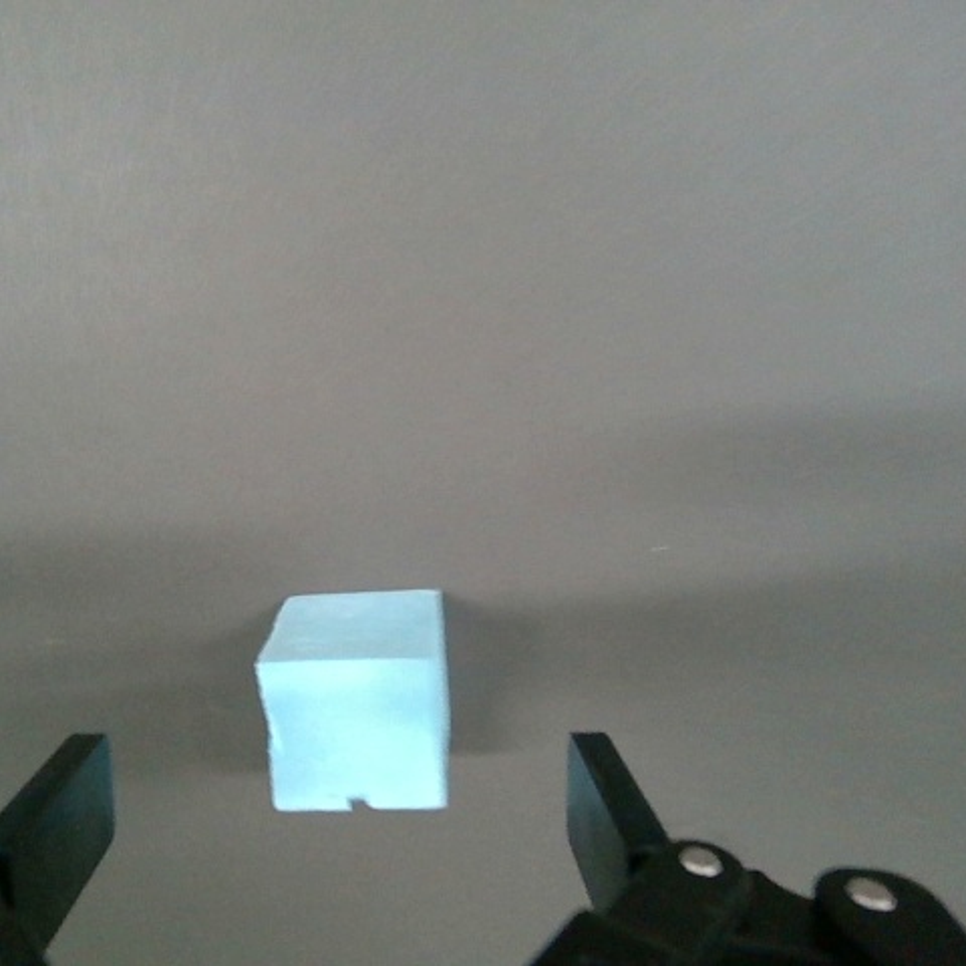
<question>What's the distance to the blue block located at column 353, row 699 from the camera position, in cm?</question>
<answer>approximately 26.2 centimetres</answer>
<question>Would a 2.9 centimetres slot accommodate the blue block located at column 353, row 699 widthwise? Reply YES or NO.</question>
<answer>NO</answer>
